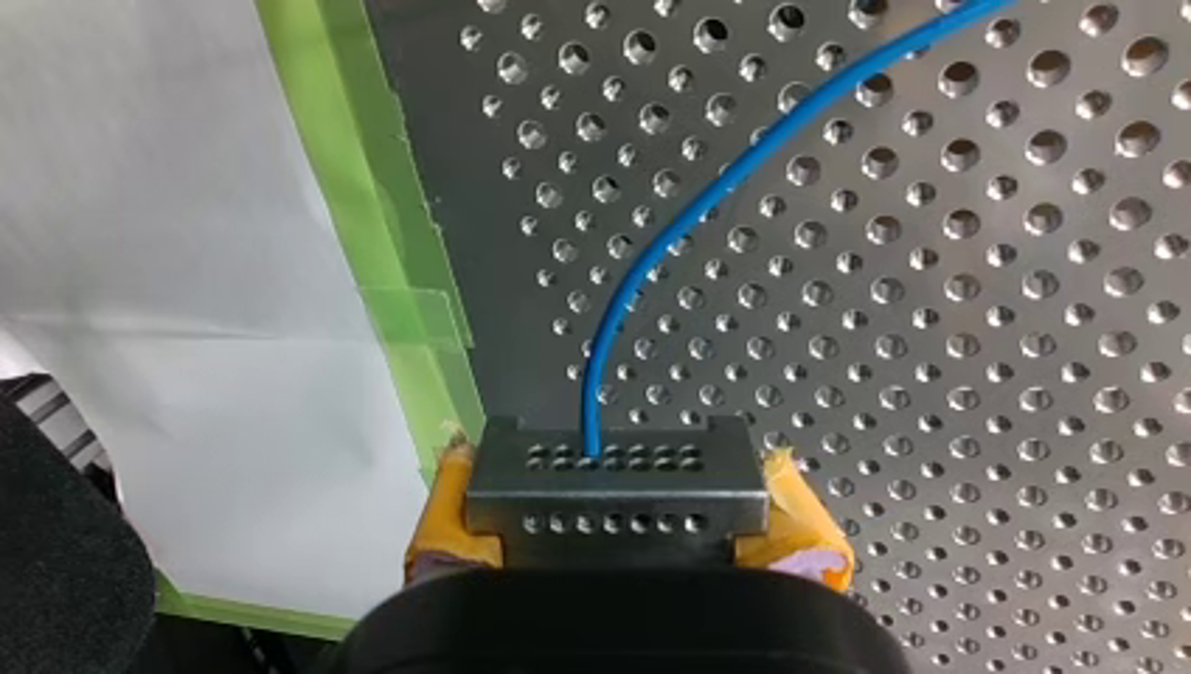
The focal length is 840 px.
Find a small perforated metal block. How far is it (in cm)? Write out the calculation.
Location: (619, 473)
Edges: (467, 494), (765, 490)
Span in the image = √((765 - 467)² + (494 - 490)²) = 298 px
Real span ≈ 4.0 cm
Depth = focal length × real span / span in the image = 840 × 4.0 / 298 = 11.3 cm
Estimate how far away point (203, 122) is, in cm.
30.7
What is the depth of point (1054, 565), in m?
0.293
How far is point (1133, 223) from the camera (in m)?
0.220
